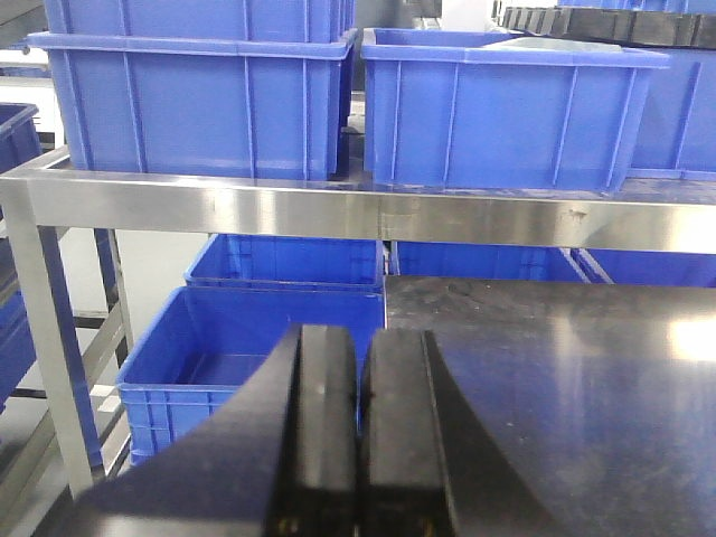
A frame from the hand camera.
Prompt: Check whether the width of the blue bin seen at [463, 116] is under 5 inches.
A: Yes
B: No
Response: B: No

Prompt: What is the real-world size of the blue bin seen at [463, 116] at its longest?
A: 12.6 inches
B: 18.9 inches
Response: A: 12.6 inches

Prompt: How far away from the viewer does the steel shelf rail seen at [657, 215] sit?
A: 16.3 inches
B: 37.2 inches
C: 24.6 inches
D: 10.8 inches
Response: C: 24.6 inches

